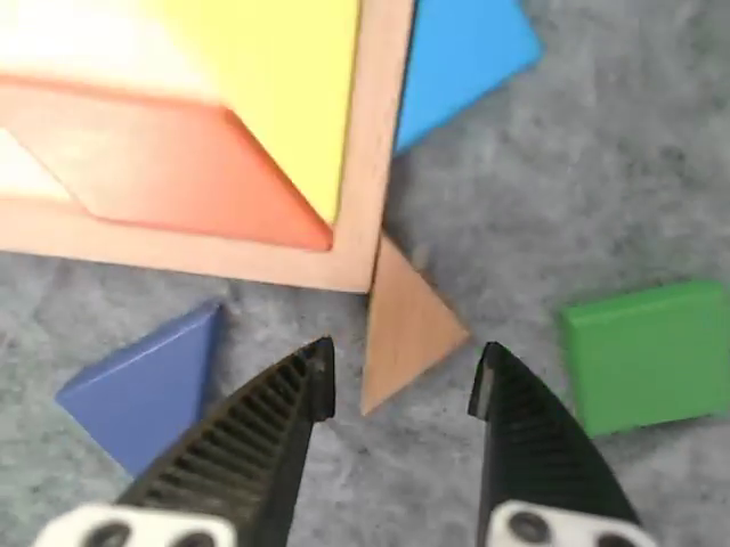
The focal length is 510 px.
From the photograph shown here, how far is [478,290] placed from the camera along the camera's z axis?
0.407ft

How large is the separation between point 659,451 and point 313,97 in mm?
130

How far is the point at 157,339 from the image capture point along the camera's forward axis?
121 mm

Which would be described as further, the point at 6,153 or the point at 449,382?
the point at 449,382

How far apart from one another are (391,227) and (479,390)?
0.041 metres

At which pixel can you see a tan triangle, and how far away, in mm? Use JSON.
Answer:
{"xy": [406, 326], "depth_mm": 119}

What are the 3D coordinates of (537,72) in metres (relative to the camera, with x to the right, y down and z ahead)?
(0.033, -0.041, 0.105)

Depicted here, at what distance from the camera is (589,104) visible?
107mm

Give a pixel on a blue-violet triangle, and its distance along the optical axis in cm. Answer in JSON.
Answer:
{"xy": [148, 383], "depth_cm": 12.2}

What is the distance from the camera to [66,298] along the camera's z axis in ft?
0.407

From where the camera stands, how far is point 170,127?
3.90 inches

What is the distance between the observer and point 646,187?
11.4 cm

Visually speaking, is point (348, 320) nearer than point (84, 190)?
No

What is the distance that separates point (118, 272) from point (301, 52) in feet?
0.222

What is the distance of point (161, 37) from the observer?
3.69 inches

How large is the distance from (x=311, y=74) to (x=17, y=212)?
0.227 feet

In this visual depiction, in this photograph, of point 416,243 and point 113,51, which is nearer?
point 113,51

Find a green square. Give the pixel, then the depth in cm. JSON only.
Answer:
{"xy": [651, 354], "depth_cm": 12.2}

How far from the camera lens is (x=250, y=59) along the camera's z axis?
9.5 centimetres

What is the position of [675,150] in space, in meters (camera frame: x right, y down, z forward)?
(0.064, -0.026, 0.111)
